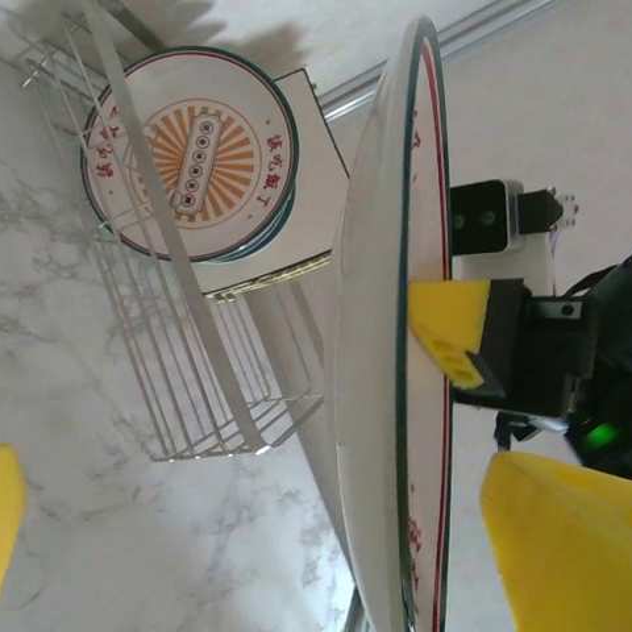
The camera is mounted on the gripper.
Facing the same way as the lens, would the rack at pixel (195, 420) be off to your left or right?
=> left
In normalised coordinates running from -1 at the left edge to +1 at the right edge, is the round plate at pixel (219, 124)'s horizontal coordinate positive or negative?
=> negative
